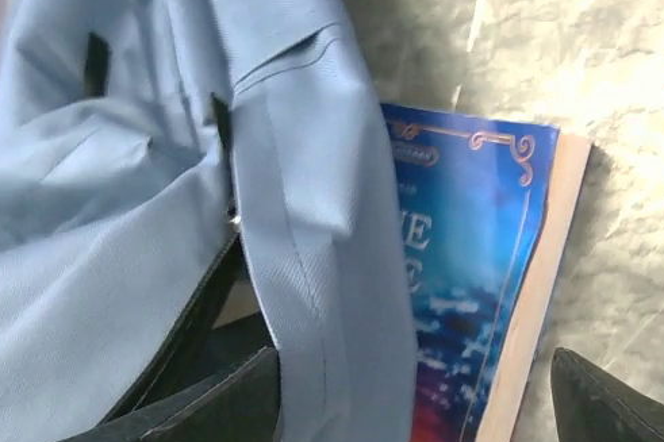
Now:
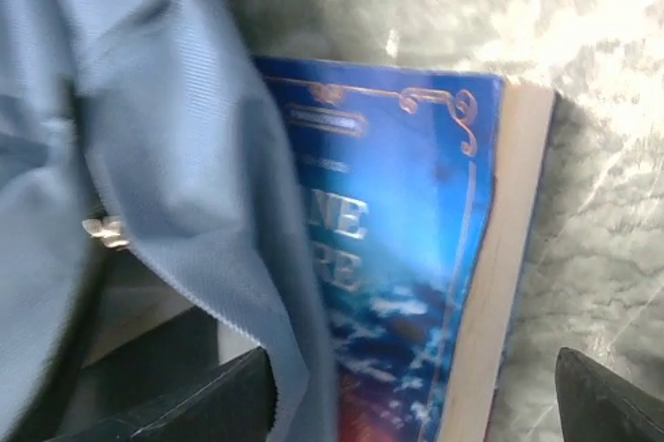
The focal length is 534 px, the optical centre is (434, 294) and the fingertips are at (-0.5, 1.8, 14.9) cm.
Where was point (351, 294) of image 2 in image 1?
[413, 295]
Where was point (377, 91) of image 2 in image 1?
[451, 132]
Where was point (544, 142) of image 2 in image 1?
[580, 181]
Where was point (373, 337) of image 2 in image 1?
[429, 330]
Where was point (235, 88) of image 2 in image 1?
[360, 115]
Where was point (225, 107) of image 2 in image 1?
[350, 129]
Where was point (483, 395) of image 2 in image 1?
[518, 384]
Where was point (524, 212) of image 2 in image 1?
[562, 235]
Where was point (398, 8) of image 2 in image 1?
[464, 68]
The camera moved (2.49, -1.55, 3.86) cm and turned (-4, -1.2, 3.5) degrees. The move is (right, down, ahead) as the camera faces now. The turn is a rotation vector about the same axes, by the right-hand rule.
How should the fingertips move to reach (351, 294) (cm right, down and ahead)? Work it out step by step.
Same point in image 1: (413, 295)
Lens distortion: small
Without the rotation = (413, 295) rotated by (4, 1.2, -3.5) degrees = (423, 259)
Parallax in x = 423 − 351 = 72 px
Pixels from centre = 423 − 434 = -11 px
Depth = (focal length × move right − pixels from centre × move ahead) ÷ parallax = (534 × 2.49 − (-11) × 3.86) ÷ 72 = (1329.66 − (-42.46)) ÷ 72 = 1372.12 ÷ 72 = 19.1 cm
Right of the camera = (x − centre x) × depth ÷ focal length = (351 − 434) × 19.1 ÷ 534 = -3.0 cm
Down from the camera = (y − centre y) × depth ÷ focal length = (294 − 294) × 19.1 ÷ 534 = 0.0 cm
From the fingertips = (right, down, depth) − fingertips = (-3.0, 0.0, 19.1) − (-0.5, 1.8, 14.9) = (-2.5, -1.8, 4.2) cm
Is that point where the fingertips would close? no
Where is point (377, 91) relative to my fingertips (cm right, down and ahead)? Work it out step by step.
Same point in image 1: (451, 132)
Lens distortion: small
Without the rotation = (451, 132) rotated by (4, 1.2, -3.5) degrees = (451, 89)
Parallax in x = 451 − 377 = 74 px
Pixels from centre = 451 − 434 = 17 px
Depth = (focal length × move right − pixels from centre × move ahead) ÷ parallax = (534 × 2.49 − 17 × 3.86) ÷ 74 = (1329.66 − 65.62) ÷ 74 = 1264.04 ÷ 74 = 17.1 cm
Right of the camera = (x − centre x) × depth ÷ focal length = (377 − 434) × 17.1 ÷ 534 = -1.8 cm
Down from the camera = (y − centre y) × depth ÷ focal length = (91 − 294) × 17.1 ÷ 534 = -6.5 cm
From the fingertips = (right, down, depth) − fingertips = (-1.8, -6.5, 17.1) − (-0.5, 1.8, 14.9) = (-1.3, -8.3, 2.2) cm
Is that point where the fingertips would close? no
